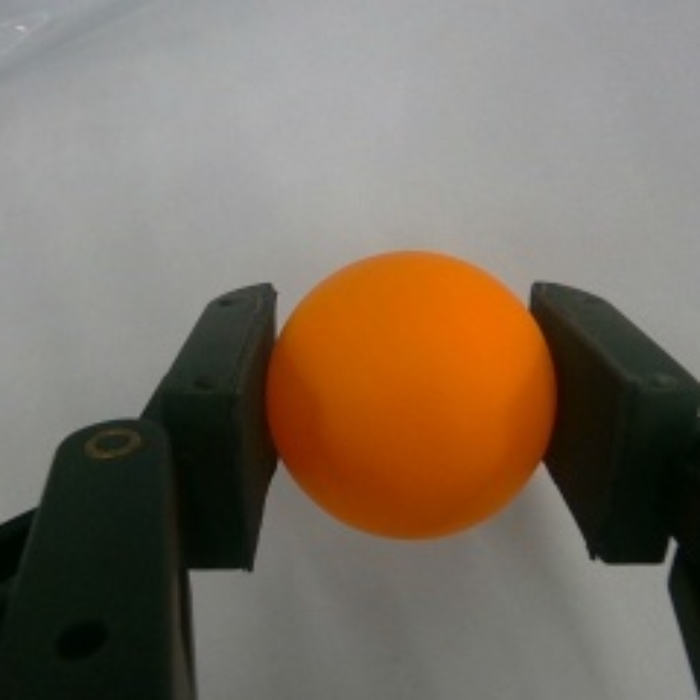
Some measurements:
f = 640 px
| true width of the smooth orange ball at (412,380) | 41 millimetres |
| the smooth orange ball at (412,380) camera depth | 83 millimetres |
